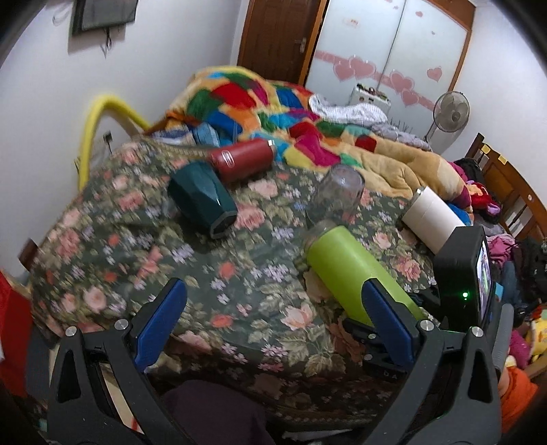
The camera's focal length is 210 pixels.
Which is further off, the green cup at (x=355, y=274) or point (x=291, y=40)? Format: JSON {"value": "point (x=291, y=40)"}
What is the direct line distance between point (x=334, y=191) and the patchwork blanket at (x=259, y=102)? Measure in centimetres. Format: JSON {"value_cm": 65.8}
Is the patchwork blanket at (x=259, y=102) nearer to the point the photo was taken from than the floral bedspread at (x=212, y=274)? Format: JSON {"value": false}
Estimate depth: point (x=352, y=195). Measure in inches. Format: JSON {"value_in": 10.5}
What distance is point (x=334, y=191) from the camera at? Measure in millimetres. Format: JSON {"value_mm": 270}
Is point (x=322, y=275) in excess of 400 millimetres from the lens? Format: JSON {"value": false}
